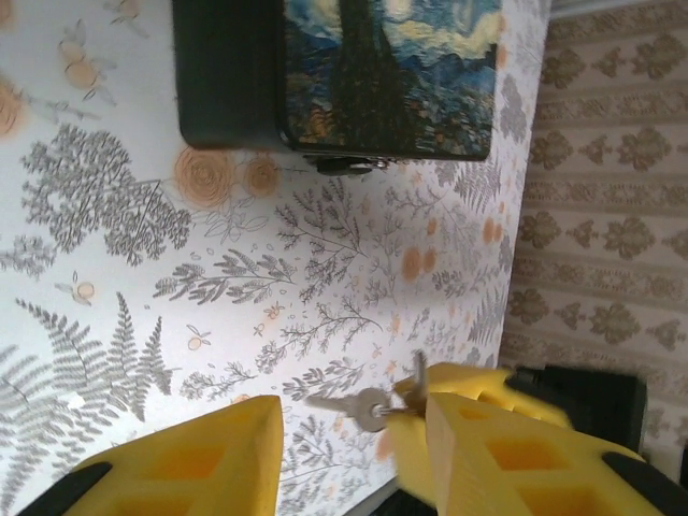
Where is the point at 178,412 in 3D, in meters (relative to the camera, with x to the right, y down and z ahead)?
(-0.105, 0.095, 0.258)

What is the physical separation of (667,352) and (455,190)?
0.440 metres

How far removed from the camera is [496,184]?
0.613 meters

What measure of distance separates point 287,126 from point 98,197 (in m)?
0.104

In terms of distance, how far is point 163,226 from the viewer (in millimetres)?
234

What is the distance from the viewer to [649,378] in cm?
64.7

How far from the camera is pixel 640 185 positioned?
0.658 metres

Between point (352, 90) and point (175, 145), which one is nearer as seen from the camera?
point (352, 90)

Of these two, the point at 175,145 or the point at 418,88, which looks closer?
the point at 175,145

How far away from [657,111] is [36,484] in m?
0.845

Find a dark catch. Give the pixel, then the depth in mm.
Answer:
[344, 165], 294 mm

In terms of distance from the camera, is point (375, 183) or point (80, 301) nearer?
point (80, 301)

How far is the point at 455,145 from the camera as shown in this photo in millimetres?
308

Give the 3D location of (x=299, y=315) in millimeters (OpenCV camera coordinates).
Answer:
(-38, 45, 330)

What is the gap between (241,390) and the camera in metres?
0.294

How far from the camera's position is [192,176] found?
0.800 feet

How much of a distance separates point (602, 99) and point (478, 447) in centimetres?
80.1

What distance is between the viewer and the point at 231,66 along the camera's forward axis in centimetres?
19.2
